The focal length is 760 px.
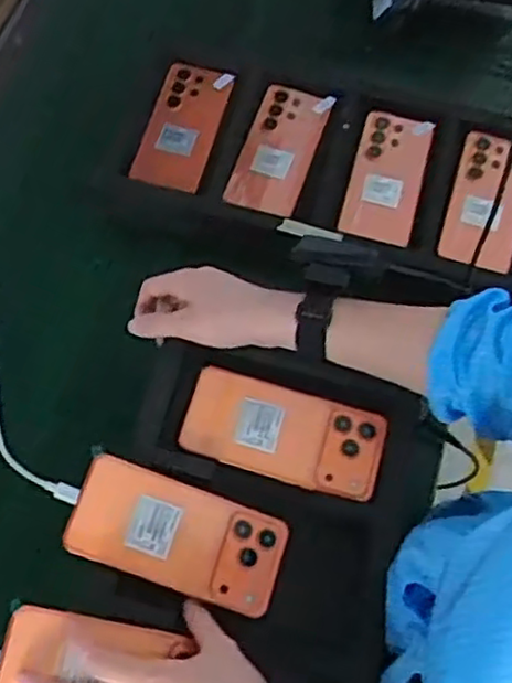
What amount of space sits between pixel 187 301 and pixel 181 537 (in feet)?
0.621

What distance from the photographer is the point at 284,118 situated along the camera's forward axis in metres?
0.826

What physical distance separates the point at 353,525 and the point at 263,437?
99 mm

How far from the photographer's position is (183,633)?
0.552 m

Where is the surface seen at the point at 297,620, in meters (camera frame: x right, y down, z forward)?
(0.031, 0.211, 0.576)

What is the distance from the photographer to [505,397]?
0.514 metres

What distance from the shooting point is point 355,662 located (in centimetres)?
56.7

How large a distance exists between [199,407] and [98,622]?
18.0 cm

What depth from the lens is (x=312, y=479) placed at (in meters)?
0.609

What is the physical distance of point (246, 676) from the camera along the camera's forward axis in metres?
0.503

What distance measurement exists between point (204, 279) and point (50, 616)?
28.8 cm

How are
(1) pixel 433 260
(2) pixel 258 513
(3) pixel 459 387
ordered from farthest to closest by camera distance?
(1) pixel 433 260 → (2) pixel 258 513 → (3) pixel 459 387

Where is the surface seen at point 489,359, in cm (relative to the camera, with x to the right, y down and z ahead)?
(15.6, 1.2, 51.4)

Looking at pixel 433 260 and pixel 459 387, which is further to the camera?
pixel 433 260

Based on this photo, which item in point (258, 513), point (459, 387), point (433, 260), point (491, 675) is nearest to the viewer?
point (491, 675)

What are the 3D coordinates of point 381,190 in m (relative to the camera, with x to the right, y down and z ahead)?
(0.131, -0.159, 0.799)

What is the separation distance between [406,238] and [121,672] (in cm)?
48.8

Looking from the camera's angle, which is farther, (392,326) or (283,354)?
(283,354)

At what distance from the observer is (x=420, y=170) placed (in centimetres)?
81.8

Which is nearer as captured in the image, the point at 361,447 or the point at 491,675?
the point at 491,675

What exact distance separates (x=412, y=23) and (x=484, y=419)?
53.0 cm

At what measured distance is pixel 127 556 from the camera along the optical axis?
563mm

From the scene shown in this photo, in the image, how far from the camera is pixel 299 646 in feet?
1.862
